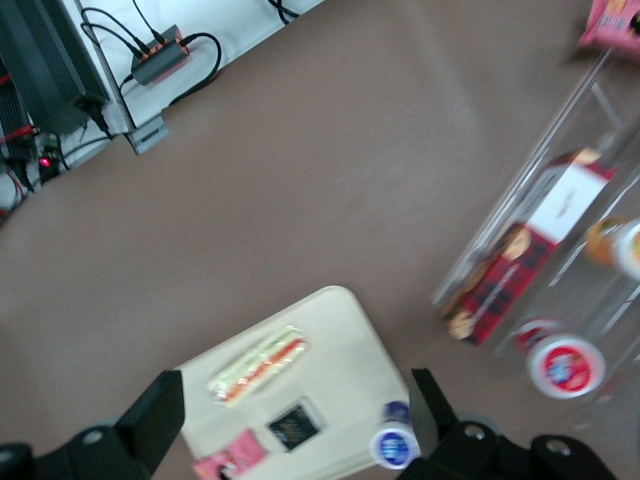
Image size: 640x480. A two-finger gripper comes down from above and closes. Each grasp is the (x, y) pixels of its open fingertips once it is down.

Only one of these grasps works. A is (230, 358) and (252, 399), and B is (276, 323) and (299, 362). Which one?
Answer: A

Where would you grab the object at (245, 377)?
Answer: [[230, 357], [256, 395]]

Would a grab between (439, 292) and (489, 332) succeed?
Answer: No

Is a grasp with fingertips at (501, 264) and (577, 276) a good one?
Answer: No

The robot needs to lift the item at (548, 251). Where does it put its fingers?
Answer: [[501, 223], [552, 261]]

